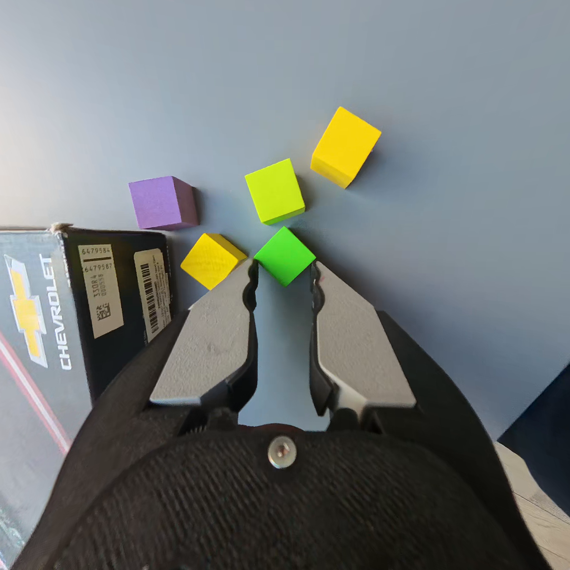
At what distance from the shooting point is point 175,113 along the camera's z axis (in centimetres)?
14.4

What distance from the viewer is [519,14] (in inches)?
4.95

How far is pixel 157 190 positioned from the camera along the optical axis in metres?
0.129

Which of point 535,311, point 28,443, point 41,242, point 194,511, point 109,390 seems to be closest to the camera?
point 194,511

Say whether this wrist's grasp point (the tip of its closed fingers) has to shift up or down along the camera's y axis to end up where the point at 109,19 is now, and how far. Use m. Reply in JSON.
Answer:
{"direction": "up", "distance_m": 0.137}

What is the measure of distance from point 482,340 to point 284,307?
0.133 metres

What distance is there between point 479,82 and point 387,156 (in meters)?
0.060

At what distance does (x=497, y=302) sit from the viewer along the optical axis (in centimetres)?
15.4

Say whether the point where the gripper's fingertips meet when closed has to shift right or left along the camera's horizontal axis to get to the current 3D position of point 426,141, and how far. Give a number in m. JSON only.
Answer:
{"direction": "right", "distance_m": 0.083}

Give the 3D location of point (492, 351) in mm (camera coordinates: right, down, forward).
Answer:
(139, 45, 160)

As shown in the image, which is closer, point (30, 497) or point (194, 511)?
point (194, 511)

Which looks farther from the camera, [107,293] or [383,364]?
[107,293]

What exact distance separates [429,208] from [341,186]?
0.181ft

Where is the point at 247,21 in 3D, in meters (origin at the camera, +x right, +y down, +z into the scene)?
(-0.021, -0.147, 0.134)

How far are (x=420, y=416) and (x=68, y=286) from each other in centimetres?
12.3

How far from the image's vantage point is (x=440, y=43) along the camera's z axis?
13.0cm

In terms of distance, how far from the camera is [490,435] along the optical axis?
0.560 feet

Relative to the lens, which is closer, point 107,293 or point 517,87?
point 107,293

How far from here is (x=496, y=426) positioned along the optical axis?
169 mm

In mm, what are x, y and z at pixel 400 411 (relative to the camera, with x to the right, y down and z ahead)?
(29, 32, 61)

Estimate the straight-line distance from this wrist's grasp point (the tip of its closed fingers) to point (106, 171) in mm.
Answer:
127

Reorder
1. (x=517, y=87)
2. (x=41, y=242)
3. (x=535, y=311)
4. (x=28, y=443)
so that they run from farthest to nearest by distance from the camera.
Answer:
1. (x=535, y=311)
2. (x=517, y=87)
3. (x=28, y=443)
4. (x=41, y=242)

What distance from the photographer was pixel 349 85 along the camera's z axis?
0.137 metres

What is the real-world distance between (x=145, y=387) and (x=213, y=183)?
12.6 cm

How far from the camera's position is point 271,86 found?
0.139 meters

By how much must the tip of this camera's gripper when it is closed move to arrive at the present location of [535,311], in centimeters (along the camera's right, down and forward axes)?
(16.1, 3.2, 0.1)

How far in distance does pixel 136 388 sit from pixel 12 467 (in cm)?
11.2
